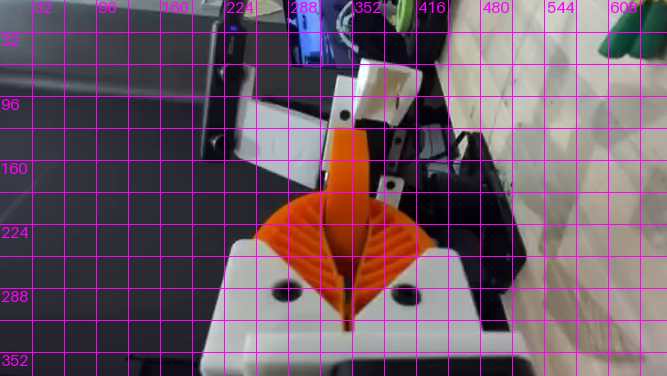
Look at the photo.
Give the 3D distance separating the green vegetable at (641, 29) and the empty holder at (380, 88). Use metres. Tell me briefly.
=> roughly 0.15 metres
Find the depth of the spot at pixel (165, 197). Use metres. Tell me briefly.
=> Depth: 2.59 metres.
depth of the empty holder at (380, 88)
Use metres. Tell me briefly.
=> Roughly 0.26 metres.
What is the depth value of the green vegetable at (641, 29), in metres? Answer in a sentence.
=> Its depth is about 0.23 metres.
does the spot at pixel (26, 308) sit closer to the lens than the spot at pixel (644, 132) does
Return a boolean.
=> false
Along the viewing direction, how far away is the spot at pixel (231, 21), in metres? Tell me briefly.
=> 0.34 metres, roughly.
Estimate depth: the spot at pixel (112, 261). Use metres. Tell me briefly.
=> Roughly 2.25 metres.
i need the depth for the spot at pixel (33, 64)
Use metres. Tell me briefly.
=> 3.17 metres or so.
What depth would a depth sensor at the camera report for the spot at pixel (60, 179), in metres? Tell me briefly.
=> About 2.64 metres from the camera.
